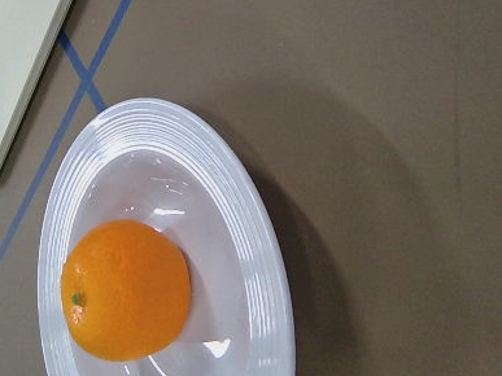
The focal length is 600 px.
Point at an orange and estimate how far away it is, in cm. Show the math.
Position in the image: (126, 284)
Opposite edges: (125, 219), (125, 359)
Apparent span = 359 - 219 = 140 px
True span: about 7.2 cm
Distance = focal length * true span / apparent span = 600 * 7.2 / 140 = 30.9 cm
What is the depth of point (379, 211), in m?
0.25
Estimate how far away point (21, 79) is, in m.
0.52
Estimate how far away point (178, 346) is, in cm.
32.5
